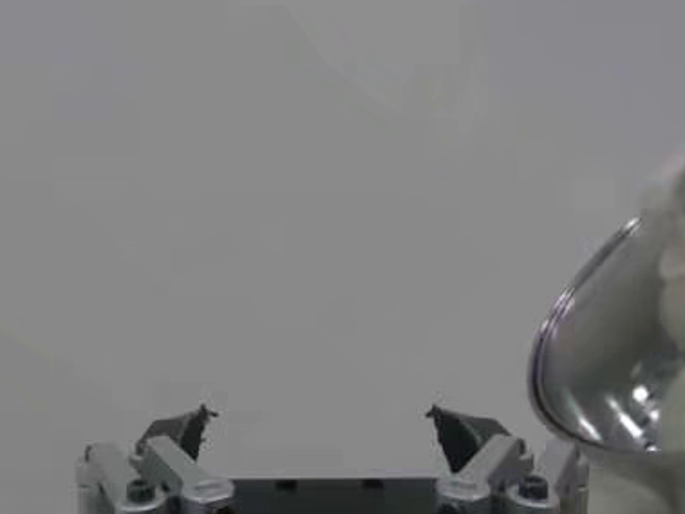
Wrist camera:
what depth is the spot at (476, 47) at
Answer in m. Format: JSON Answer: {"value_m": 0.592}
What's the depth to the spot at (326, 362)? Answer in m. Format: JSON Answer: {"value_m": 0.604}
Compute the depth of the spot at (172, 149) in camera coordinates. Answer in m. Format: JSON Answer: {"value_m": 0.573}
In this picture, how far from the camera is the spot at (572, 93)? Answer in m. Format: JSON Answer: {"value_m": 0.604}
